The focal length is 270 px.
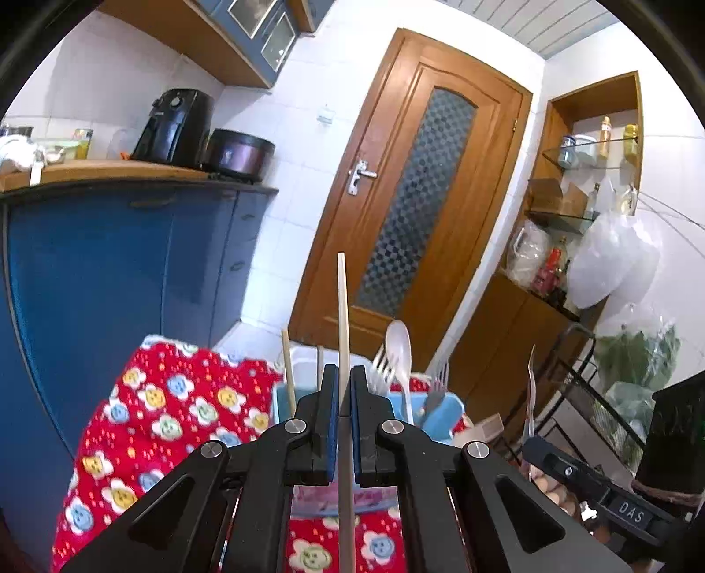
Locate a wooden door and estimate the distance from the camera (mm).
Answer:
[419, 185], 1236 mm

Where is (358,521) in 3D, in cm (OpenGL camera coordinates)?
(1.2, -22.3, -21.2)

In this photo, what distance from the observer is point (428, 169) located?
1.21 meters

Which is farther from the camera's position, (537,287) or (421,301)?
(421,301)

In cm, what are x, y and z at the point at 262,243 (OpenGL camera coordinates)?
(-45.0, 31.2, -138.0)

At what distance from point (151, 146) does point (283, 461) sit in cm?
96.7

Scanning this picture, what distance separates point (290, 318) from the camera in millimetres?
1499

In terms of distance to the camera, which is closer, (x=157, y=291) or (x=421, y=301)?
(x=157, y=291)

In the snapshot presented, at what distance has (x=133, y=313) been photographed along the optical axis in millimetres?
520

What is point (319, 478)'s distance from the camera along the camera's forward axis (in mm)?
64

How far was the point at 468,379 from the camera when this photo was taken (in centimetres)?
116.8

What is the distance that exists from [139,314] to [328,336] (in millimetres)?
1084

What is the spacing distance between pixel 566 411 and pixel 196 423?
83.6 centimetres

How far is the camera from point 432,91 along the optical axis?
1.04m

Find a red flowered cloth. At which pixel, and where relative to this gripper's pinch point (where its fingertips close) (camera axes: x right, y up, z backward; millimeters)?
(154, 410), offset (-238, -99, -125)

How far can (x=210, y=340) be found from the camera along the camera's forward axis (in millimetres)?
1139

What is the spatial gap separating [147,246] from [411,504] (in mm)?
690

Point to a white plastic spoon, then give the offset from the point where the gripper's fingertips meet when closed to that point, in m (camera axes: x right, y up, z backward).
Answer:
(400, 353), offset (0.050, -0.013, -0.119)

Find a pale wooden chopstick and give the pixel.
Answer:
(343, 309)

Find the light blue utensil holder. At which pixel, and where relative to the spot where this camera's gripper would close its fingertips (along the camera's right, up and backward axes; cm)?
(445, 417), offset (10.9, -9.1, -13.7)

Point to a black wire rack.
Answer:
(586, 397)

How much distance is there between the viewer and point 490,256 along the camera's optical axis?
52.19 inches

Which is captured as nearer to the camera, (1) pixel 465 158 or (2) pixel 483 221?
(1) pixel 465 158
